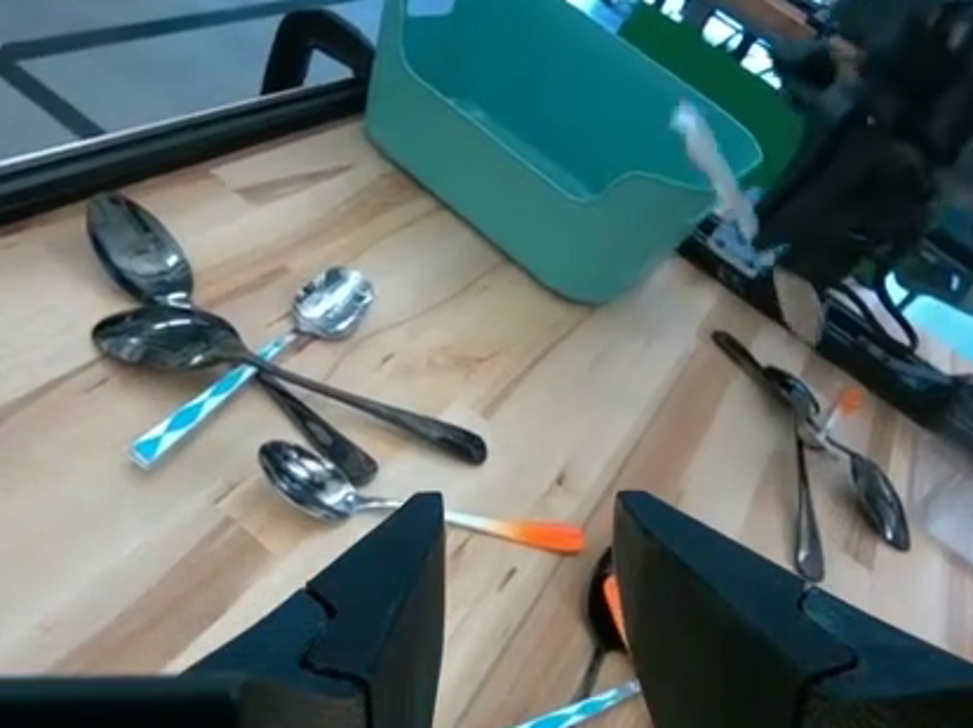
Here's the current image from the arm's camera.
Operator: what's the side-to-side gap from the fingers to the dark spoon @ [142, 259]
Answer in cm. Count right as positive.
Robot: -17.0
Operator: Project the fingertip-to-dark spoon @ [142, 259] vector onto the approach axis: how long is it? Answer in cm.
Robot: 28.1
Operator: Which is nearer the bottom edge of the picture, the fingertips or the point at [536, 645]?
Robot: the point at [536, 645]
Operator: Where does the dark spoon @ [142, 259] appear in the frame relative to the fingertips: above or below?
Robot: above
